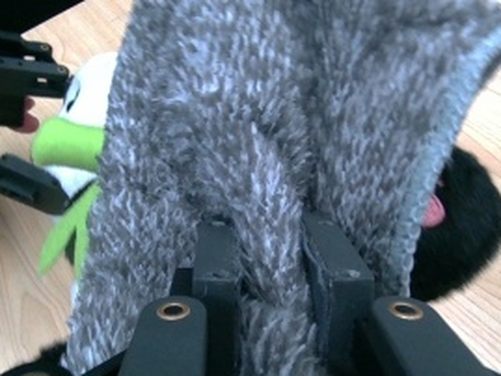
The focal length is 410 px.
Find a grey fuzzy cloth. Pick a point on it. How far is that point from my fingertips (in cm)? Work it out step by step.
Where the fingertips would meet: at (263, 246), depth ≈ 11.2 cm
Grey fuzzy cloth: at (289, 103), depth ≈ 10.5 cm
Ahead = object depth - fingertip depth = 10.5 - 11.2 = -0.7 cm
Right of the fingertips ≈ 0.6 cm
Down from the fingertips ≈ -3.8 cm
Straight-line distance = √(ahead² + right² + down²) = √((-0.7)² + 0.6² + (-3.8)²) = 3.9 cm
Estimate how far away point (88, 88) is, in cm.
19.2
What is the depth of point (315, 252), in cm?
8.6
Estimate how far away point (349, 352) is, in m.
0.08
